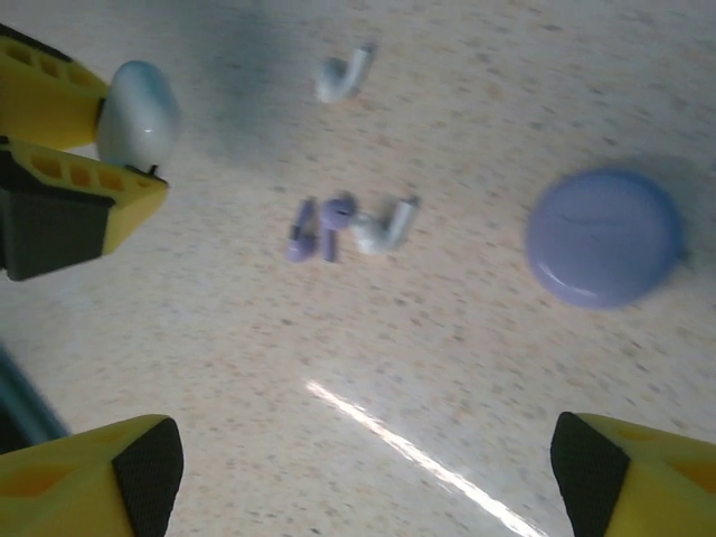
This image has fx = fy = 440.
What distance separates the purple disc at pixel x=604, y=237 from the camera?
~0.145m
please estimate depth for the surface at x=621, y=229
~0.142m
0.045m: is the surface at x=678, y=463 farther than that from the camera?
yes
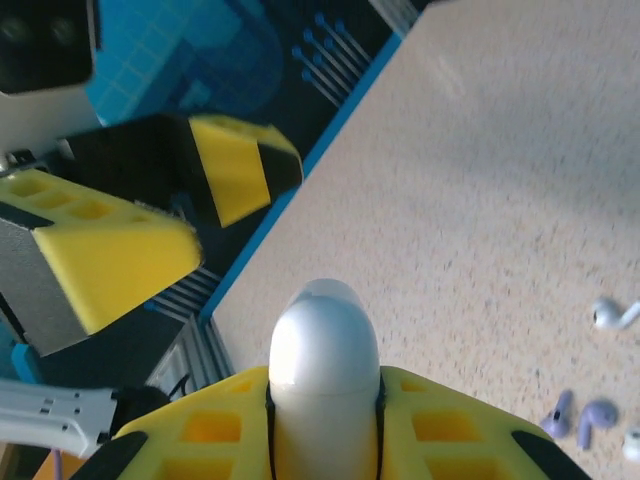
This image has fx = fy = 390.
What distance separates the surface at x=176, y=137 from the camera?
~0.188m
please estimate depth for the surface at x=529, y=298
~0.324m
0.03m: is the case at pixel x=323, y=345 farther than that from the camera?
yes
